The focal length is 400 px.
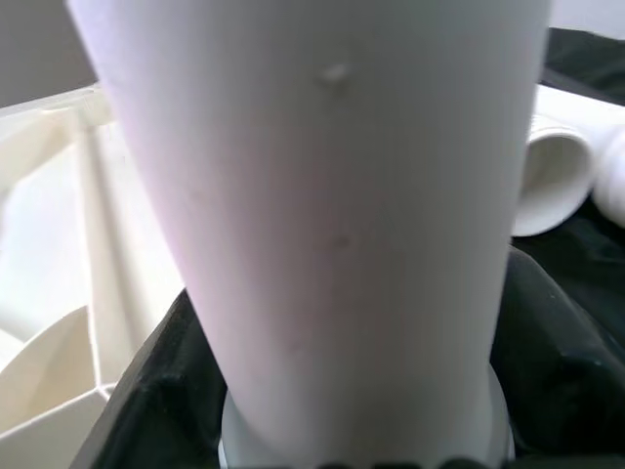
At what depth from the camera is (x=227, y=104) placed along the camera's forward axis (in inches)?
1.77

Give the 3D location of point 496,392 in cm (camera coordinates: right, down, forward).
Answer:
(3.0, 2.7, 6.5)

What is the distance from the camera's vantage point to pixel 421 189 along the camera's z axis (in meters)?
0.05

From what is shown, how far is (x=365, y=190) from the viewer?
0.05 meters

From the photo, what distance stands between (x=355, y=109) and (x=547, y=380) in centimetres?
5.0

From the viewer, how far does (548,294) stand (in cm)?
6.5

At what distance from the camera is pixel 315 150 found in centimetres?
4.7

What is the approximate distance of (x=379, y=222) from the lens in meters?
0.05

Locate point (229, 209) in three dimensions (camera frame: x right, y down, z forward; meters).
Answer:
(-0.011, -0.003, 0.052)

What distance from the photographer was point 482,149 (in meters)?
0.05

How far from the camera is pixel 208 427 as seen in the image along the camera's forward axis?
0.202 ft

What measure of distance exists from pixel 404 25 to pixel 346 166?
0.63 inches

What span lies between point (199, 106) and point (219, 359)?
1.44 inches

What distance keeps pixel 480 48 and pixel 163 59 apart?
0.04 m

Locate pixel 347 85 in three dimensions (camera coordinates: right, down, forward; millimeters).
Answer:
(4, -16, 43)

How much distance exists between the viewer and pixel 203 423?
61mm

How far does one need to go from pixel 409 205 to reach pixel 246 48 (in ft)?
0.09

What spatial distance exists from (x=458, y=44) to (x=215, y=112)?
28 millimetres
